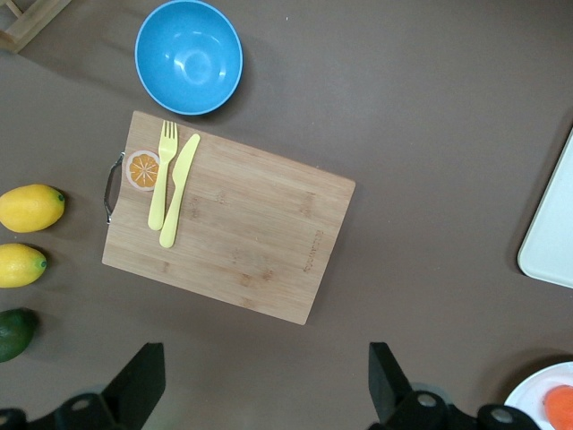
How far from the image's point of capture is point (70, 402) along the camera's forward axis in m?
0.104

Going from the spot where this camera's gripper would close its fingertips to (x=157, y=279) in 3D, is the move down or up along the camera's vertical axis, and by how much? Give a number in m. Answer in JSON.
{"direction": "down", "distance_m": 0.031}

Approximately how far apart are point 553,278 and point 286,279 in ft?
1.359

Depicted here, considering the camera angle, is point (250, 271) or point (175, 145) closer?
point (175, 145)

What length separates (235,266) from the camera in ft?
1.729

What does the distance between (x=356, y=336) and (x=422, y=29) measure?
0.465 m

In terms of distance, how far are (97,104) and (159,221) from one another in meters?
0.190

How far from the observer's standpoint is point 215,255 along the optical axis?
0.524 meters

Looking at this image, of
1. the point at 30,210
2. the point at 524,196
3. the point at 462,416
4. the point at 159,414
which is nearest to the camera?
the point at 462,416

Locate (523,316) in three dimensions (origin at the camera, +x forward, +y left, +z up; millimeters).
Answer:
(552, -376, -157)

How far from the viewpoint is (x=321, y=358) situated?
573 millimetres

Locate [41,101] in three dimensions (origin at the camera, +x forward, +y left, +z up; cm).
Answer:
(49.6, 35.8, 16.9)

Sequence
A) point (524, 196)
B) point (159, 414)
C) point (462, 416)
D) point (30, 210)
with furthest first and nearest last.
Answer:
point (159, 414), point (524, 196), point (30, 210), point (462, 416)

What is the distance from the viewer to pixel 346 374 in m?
0.578

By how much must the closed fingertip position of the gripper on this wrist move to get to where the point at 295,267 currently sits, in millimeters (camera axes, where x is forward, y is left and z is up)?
(362, -19, -11)

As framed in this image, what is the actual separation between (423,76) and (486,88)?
0.091 m

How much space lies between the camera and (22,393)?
59.8 cm

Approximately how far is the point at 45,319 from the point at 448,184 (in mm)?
676

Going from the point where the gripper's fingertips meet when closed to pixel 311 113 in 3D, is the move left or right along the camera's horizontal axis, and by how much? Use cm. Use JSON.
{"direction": "right", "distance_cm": 4.1}

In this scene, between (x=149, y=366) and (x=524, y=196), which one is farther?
(x=524, y=196)

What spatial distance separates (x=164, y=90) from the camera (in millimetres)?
460

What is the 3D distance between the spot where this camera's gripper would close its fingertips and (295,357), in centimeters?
44.3

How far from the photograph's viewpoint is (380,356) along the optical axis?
5.27 inches

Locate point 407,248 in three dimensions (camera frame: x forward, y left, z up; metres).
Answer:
(0.532, -0.182, -0.046)

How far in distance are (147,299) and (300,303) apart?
9.71 inches

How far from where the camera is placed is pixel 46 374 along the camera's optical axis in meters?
0.590

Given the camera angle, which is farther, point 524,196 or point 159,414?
point 159,414
